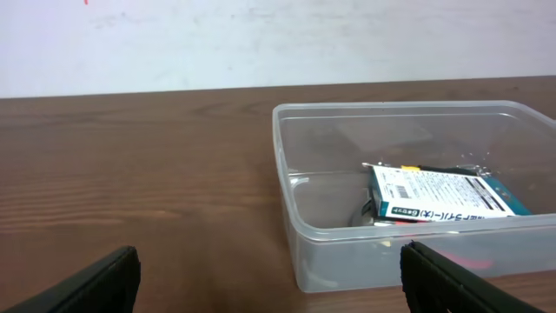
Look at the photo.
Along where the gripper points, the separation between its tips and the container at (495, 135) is 268 mm.
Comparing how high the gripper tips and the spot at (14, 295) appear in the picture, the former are higher.
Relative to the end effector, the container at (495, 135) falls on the right.
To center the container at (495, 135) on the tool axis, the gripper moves 281 mm right and 62 mm down.
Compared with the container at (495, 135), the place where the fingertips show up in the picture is lower.
